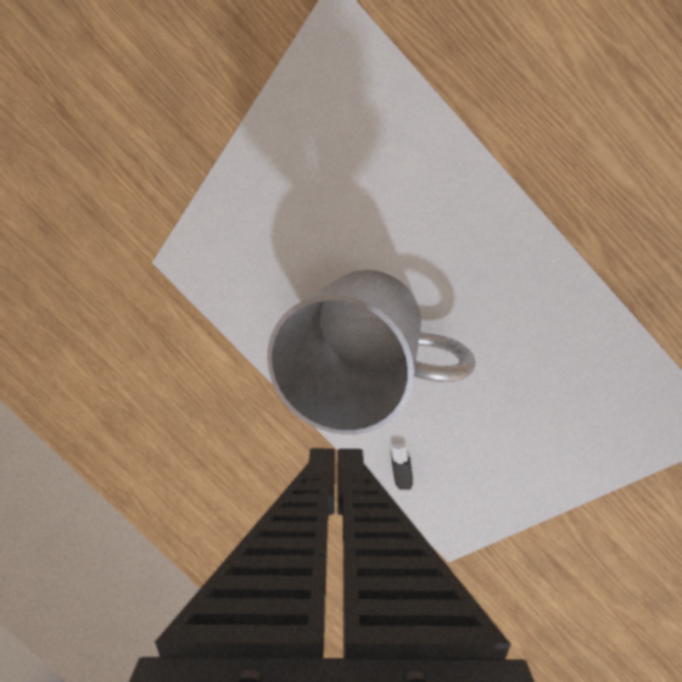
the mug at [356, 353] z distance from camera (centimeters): 29.4
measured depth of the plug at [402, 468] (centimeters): 30.9
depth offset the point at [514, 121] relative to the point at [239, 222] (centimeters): -6.7
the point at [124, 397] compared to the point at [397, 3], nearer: point at [397, 3]
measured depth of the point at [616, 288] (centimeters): 23.5
